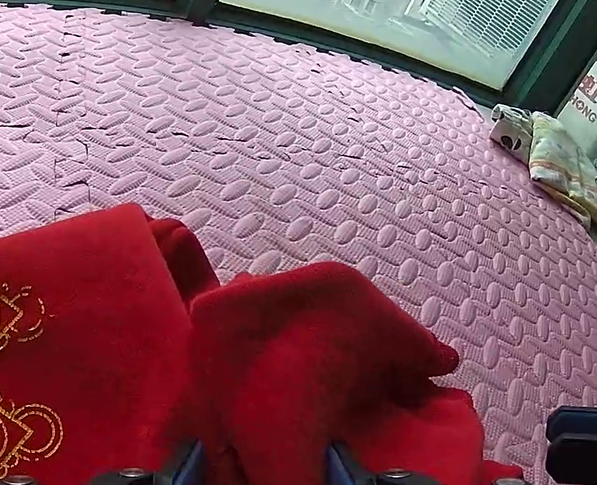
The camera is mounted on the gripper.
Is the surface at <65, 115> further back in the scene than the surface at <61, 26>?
no
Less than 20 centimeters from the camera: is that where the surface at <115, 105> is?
no
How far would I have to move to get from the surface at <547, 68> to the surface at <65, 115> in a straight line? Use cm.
about 81.6 centimeters
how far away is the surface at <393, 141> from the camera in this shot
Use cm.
about 53.9 centimeters
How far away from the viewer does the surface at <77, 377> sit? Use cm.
about 15.9 centimeters
